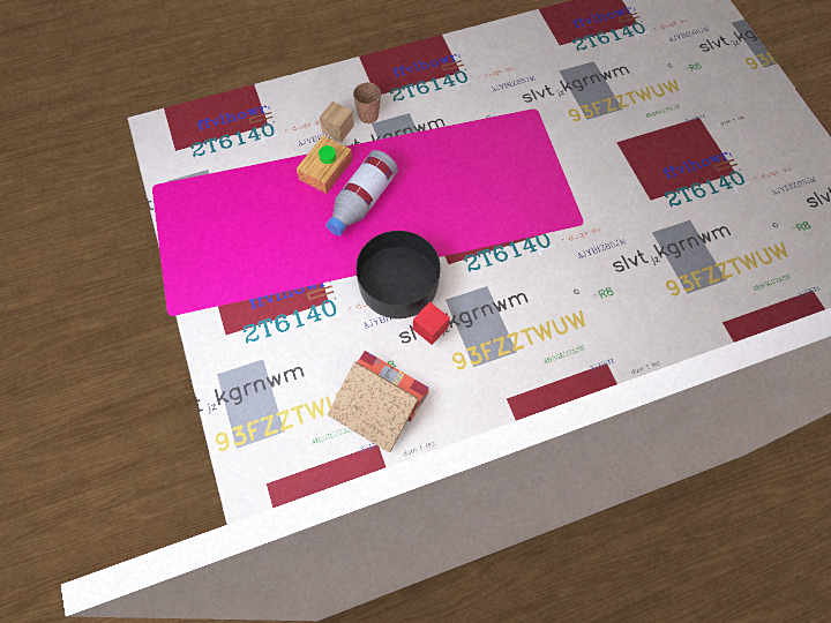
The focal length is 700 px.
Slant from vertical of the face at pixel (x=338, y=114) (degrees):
89
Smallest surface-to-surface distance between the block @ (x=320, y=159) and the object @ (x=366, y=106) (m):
0.075
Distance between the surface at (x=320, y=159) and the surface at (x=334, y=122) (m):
0.075
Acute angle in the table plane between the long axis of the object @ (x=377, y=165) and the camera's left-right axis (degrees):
59
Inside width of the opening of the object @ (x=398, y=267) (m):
0.126
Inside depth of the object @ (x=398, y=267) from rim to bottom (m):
0.047
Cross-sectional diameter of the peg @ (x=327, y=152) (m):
0.029
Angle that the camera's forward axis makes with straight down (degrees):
24
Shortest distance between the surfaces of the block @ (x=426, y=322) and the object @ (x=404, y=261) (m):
0.006
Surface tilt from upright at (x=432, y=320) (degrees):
90
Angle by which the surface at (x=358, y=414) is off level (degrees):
30
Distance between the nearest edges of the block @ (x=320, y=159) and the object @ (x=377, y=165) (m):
0.032
